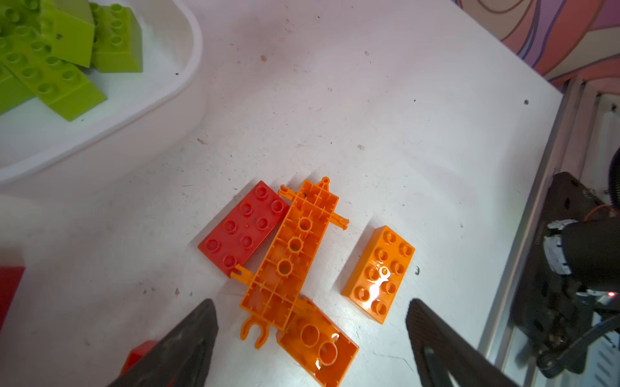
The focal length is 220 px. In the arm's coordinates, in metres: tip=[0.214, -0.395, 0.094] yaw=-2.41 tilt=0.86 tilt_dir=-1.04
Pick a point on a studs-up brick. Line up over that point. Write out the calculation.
Studs-up brick: at (373, 284)
Going straight down, the gripper lands at: (292, 303)
Error right in the image ≈ 0.064 m
Error up in the image ≈ 0.010 m
Image right, in the arm's axes = (cos(yaw), sin(yaw)) = (cos(-2.41), sin(-2.41)) = (-0.744, -0.668)
Image up, in the arm's axes = (-sin(yaw), cos(yaw)) = (0.668, -0.744)
Move = error right × image right + error up × image up = 0.064 × (-0.744, -0.668) + 0.010 × (0.668, -0.744) = (-0.041, -0.050) m
New position = tip + move = (0.214, -0.395) + (-0.041, -0.050) = (0.173, -0.445) m
Distance to move = √((-0.041)² + (-0.050)²) = 0.065 m
Lined up to begin with (within 0.02 m)? 0.065 ≥ 0.02, so no
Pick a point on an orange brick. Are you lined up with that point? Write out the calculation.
Orange brick: at (313, 340)
Going straight down, the gripper lands at: (292, 303)
Error right in the image ≈ 0.016 m
Error up in the image ≈ -0.023 m
Image right, in the arm's axes = (cos(yaw), sin(yaw)) = (cos(-2.41), sin(-2.41)) = (-0.744, -0.668)
Image up, in the arm's axes = (-sin(yaw), cos(yaw)) = (0.668, -0.744)
Move = error right × image right + error up × image up = 0.016 × (-0.744, -0.668) + (-0.023) × (0.668, -0.744) = (-0.027, 0.006) m
New position = tip + move = (0.214, -0.395) + (-0.027, 0.006) = (0.187, -0.389) m
Distance to move = √((-0.027)² + 0.006²) = 0.028 m
Lined up (within 0.02 m)? 0.028 ≥ 0.02, so no
